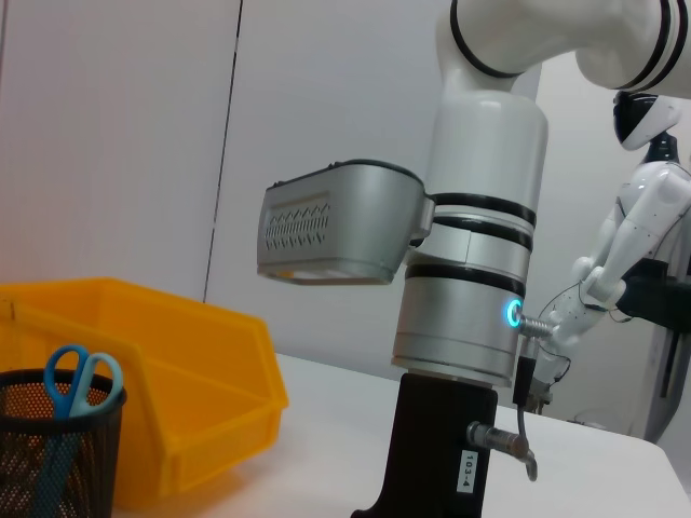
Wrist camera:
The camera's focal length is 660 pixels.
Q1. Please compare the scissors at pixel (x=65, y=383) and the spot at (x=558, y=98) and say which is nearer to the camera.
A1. The scissors at pixel (x=65, y=383), it seems.

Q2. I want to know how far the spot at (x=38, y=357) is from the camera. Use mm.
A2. That's 463 millimetres.

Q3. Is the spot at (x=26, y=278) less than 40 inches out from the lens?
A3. Yes

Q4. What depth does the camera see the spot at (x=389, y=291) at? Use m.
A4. I'd estimate 0.863 metres.

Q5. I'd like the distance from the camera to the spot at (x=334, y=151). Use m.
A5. Depth: 0.853 metres.

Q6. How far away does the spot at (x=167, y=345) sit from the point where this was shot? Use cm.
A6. The camera is 57.1 centimetres from the spot at (x=167, y=345).

